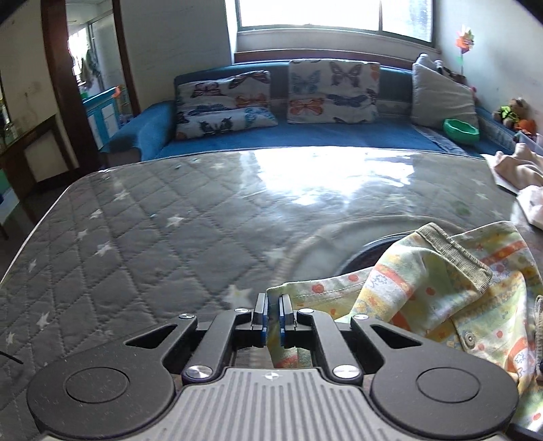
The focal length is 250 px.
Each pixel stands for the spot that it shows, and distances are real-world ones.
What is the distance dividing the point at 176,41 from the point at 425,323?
6.557 feet

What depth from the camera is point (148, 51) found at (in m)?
1.282

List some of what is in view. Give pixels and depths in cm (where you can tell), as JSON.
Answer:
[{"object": "blue sofa", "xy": [305, 136], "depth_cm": 125.2}, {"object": "dark round inset", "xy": [377, 253]}, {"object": "quilted tabletop", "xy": [170, 237], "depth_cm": 26.6}]

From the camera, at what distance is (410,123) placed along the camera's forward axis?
1.429 meters

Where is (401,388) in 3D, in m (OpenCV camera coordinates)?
(0.032, 0.037, 0.048)

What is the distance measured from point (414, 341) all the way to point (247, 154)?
1.253ft

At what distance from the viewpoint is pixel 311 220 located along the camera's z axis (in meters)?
0.274

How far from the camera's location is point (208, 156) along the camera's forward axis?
1.335 ft

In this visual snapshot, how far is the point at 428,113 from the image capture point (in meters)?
1.358

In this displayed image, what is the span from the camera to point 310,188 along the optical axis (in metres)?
0.318

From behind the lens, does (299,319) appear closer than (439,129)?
Yes

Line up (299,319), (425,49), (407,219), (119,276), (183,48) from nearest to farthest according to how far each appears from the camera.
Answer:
(299,319) < (119,276) < (407,219) < (183,48) < (425,49)

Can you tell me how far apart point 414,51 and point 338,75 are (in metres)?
1.388

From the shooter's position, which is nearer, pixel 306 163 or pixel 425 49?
pixel 306 163

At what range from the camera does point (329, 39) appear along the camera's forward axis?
5.631 feet

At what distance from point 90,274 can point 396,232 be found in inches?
13.70

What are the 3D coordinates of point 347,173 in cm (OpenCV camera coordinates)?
(10.6, -9.4, 34.3)

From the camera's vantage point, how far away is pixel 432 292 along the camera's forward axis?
0.170 meters
